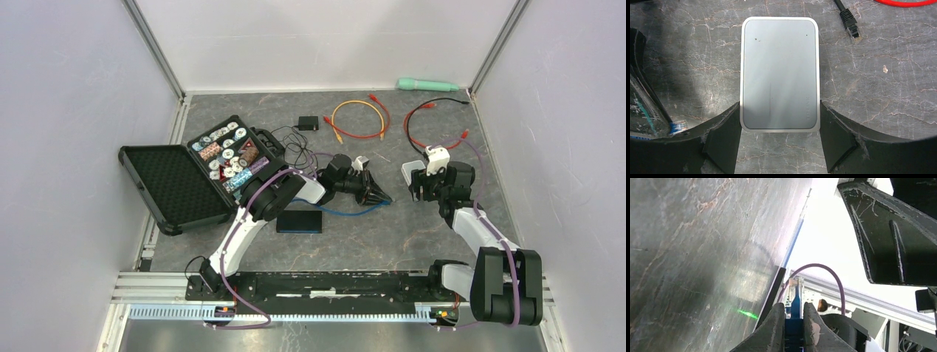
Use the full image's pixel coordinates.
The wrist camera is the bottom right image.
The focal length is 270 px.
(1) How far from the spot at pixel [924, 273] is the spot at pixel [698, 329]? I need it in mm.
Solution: Around 145 millimeters.
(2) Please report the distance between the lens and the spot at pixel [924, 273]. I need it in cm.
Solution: 17.7 centimeters, roughly.
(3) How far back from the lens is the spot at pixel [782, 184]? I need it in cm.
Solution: 20.3 centimeters or so.
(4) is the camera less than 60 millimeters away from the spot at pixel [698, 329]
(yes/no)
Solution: No.
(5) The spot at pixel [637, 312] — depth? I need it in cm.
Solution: Roughly 6.5 centimeters from the viewpoint.
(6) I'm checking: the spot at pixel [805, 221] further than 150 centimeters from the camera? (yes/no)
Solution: No.
